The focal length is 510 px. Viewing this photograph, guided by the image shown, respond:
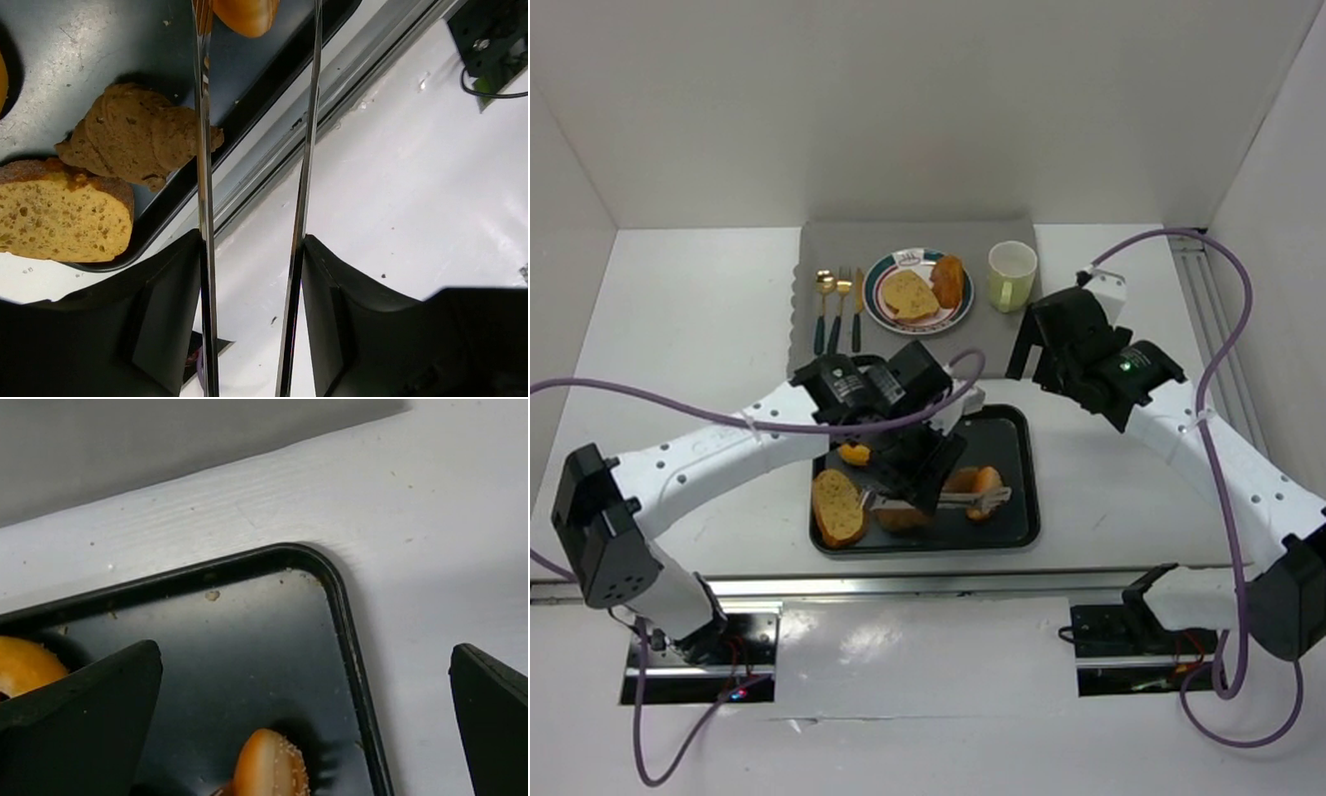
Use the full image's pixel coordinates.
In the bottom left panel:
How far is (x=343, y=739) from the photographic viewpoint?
1.102 feet

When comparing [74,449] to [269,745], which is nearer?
[269,745]

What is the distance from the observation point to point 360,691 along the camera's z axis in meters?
0.31

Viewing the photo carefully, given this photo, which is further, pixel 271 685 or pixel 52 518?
pixel 52 518

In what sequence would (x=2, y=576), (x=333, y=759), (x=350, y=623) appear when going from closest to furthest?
1. (x=350, y=623)
2. (x=333, y=759)
3. (x=2, y=576)

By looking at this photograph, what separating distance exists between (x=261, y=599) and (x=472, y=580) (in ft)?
0.45

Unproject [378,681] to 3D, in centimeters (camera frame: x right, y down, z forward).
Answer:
(7.5, 5.5, 32.7)

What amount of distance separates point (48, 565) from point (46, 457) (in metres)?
0.08

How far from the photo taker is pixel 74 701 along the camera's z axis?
104 millimetres

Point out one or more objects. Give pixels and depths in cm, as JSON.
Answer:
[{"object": "seeded bun", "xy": [270, 795], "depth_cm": 30.6}, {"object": "black tray", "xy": [344, 619], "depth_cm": 30.9}]

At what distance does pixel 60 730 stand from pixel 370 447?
0.885 feet

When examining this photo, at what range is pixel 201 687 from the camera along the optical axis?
14.21 inches

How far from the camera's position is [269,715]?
0.35 m

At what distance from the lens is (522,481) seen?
29.2 centimetres

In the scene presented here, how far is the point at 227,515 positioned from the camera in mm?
346

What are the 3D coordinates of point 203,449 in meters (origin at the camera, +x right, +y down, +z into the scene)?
(-0.039, -0.097, 0.338)

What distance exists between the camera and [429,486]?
12.12 inches

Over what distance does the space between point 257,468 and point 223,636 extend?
4.54 inches
